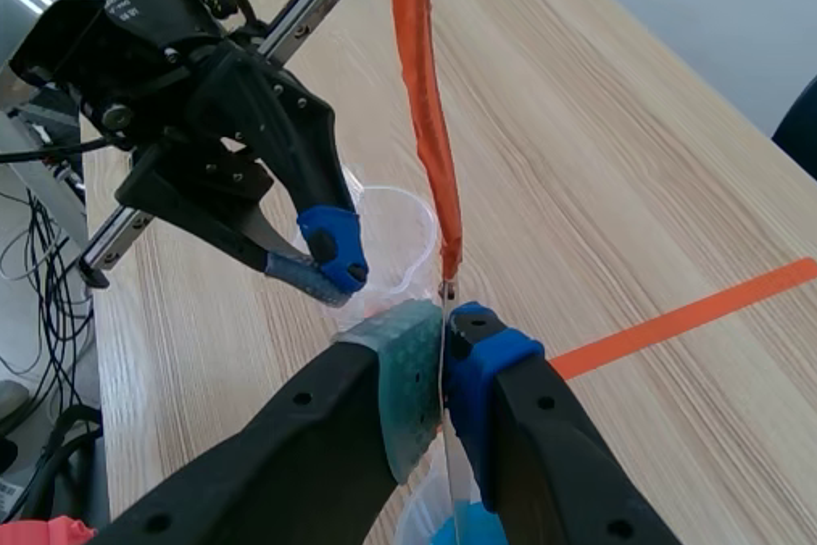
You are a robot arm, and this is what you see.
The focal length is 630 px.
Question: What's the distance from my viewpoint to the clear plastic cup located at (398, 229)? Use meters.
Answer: 0.463 m

